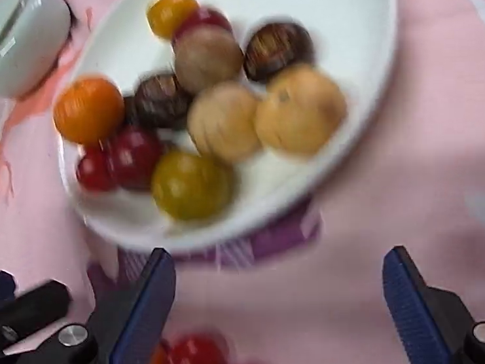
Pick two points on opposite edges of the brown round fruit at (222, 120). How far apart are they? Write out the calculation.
Real size: about 4.1 cm
Edge pixels: (222, 83), (224, 162)
Size in pixels = sqrt((224 - 222)^2 + (162 - 83)^2) = 79 px
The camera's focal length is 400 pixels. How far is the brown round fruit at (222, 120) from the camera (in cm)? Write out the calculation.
Distance from the camera = focal length * real size / size in pixels = 400 * 4.1 / 79 = 20.8 cm
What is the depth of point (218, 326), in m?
0.20
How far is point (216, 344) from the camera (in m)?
0.18
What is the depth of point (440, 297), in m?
0.09
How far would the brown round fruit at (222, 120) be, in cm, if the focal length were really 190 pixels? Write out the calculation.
Distance from the camera = focal length * real size / size in pixels = 190 * 4.1 / 79 = 9.9 cm
